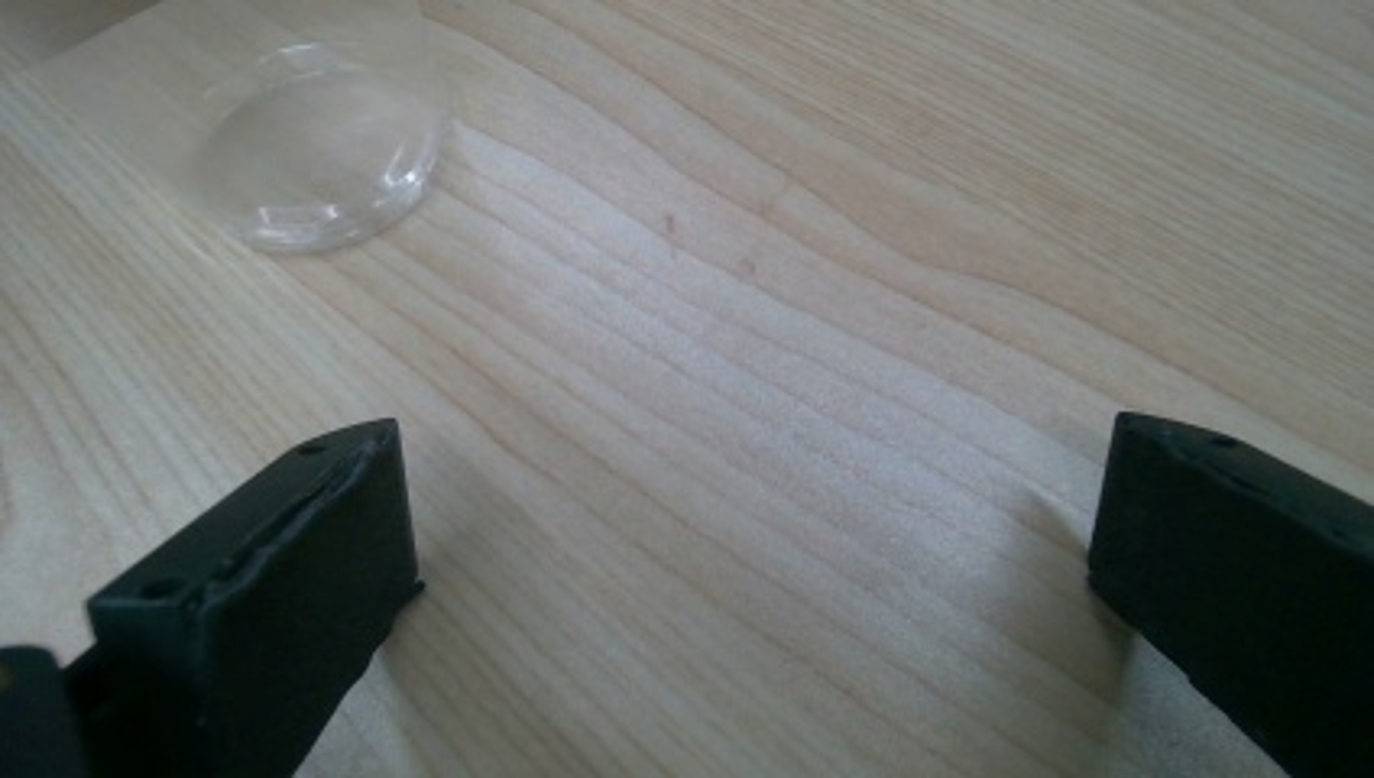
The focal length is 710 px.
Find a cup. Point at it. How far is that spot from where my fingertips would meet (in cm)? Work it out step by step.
Where the fingertips would meet: at (741, 429), depth ≈ 11.2 cm
Cup: at (270, 98), depth ≈ 13.8 cm
Ahead = object depth − fingertip depth = 13.8 − 11.2 = 2.6 cm
Right of the fingertips ≈ -9.1 cm
Down from the fingertips ≈ -6.4 cm
Total distance = √(ahead² + right² + down²) = √(2.6² + (-9.1)² + (-6.4)²) = 11.4 cm
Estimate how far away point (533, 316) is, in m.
0.11
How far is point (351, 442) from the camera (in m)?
0.07
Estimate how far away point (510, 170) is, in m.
0.13
